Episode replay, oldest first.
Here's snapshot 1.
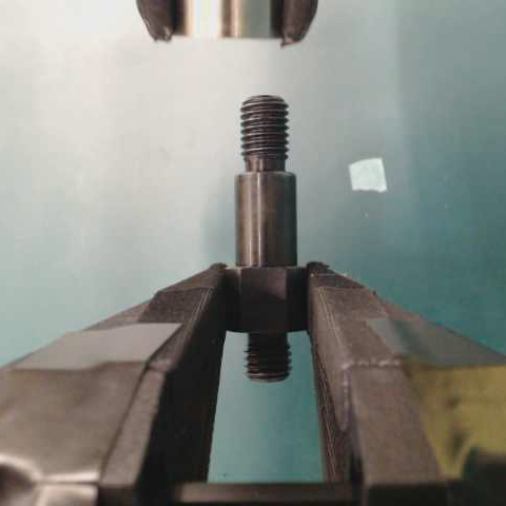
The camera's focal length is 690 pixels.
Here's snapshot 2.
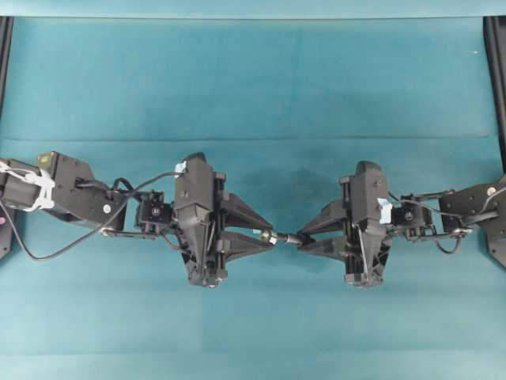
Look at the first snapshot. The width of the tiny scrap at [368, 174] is 1.3cm.
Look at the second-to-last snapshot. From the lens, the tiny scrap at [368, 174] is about 25.3cm away.
